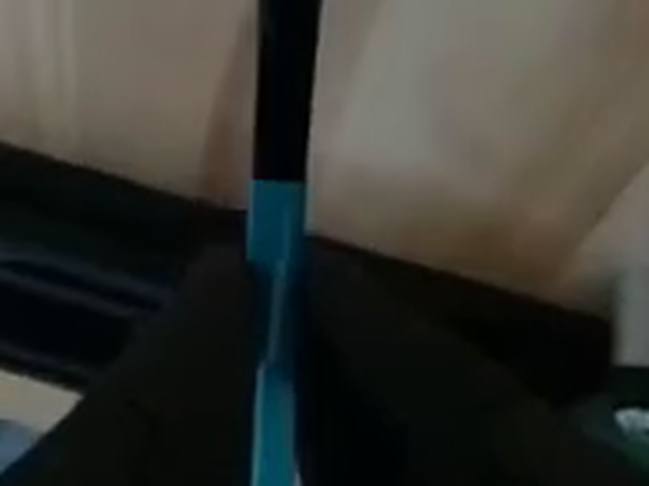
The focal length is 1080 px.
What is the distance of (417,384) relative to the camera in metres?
0.078

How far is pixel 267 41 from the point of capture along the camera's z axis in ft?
0.305

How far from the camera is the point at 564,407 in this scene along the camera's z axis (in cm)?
20.2

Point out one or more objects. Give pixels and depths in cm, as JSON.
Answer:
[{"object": "blue-handled fork", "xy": [277, 14], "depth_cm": 9.2}]

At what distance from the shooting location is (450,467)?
0.068 m

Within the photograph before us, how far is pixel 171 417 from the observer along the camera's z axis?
70 millimetres

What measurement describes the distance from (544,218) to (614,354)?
0.098 feet

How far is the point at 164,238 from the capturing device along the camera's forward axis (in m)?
0.210

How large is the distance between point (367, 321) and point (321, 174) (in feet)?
0.347

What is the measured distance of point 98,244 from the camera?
209 millimetres

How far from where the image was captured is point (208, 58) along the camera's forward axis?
171 mm

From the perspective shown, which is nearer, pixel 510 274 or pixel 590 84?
pixel 590 84

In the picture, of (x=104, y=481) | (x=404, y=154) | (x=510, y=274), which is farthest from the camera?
(x=510, y=274)

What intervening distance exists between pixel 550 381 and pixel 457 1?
84 millimetres

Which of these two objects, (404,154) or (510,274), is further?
(510,274)

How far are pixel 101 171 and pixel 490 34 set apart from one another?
3.49 inches

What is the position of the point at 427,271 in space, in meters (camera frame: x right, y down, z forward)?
(0.019, 0.005, 0.212)

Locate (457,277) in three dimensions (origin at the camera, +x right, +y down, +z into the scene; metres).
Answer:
(0.025, 0.006, 0.213)
